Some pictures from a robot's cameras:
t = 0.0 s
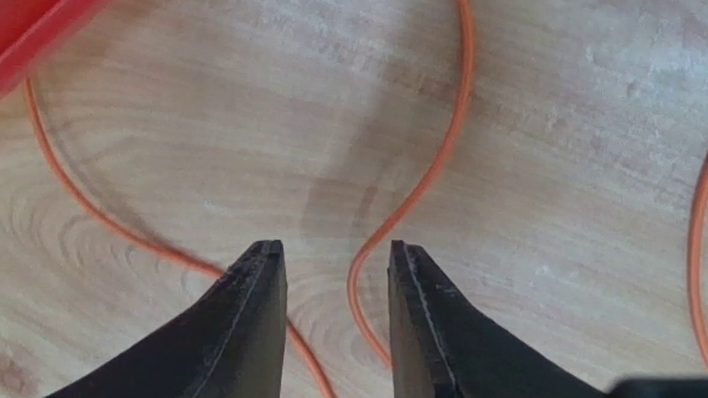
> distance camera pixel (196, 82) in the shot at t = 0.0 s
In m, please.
0.160 meters
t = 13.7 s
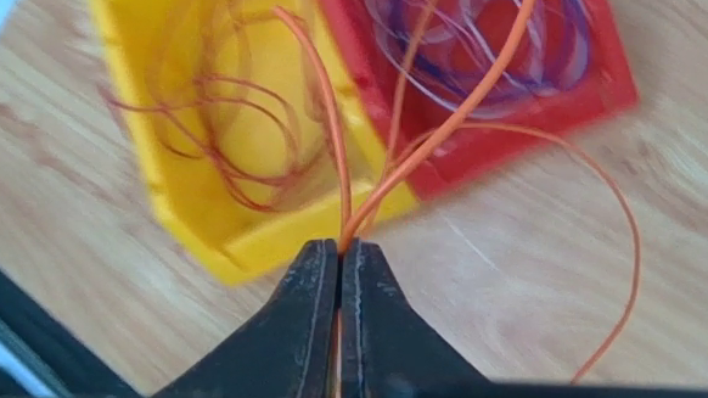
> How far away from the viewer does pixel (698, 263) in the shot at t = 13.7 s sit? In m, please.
0.398 meters
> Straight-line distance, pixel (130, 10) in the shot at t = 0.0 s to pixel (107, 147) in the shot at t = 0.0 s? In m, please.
0.031 meters
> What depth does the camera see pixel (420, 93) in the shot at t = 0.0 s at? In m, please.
0.153 meters
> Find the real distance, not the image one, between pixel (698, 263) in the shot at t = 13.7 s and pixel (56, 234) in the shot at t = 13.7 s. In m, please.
0.389 meters
